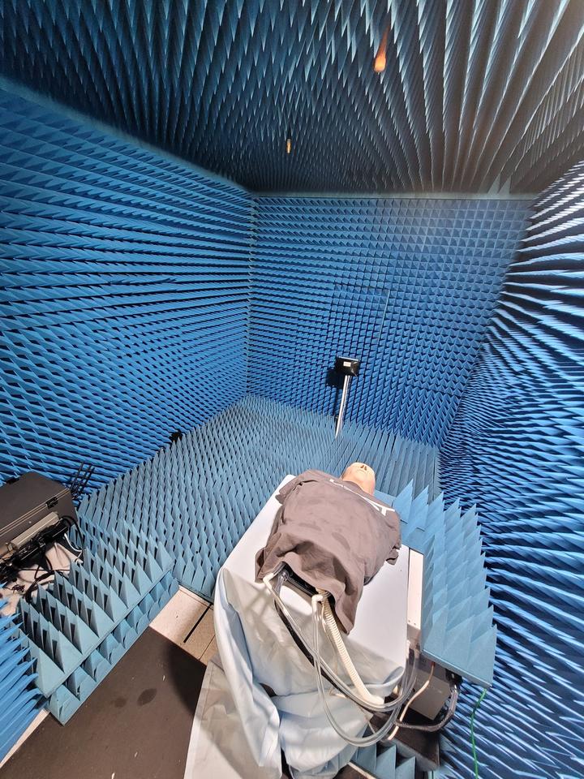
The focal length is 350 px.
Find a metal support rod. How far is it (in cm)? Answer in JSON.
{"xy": [342, 405], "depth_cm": 382.2}
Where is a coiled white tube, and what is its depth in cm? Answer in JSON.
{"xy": [345, 653], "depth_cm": 104.5}
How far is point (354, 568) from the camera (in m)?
1.078
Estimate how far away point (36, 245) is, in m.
2.130
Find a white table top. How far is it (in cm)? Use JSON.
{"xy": [273, 636], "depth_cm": 127.3}
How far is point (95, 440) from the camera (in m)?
2.788
